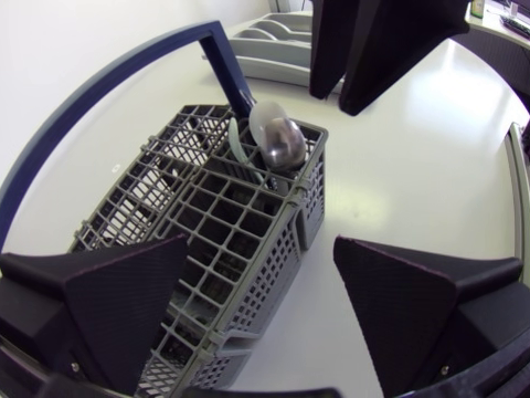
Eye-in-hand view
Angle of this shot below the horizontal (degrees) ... 55
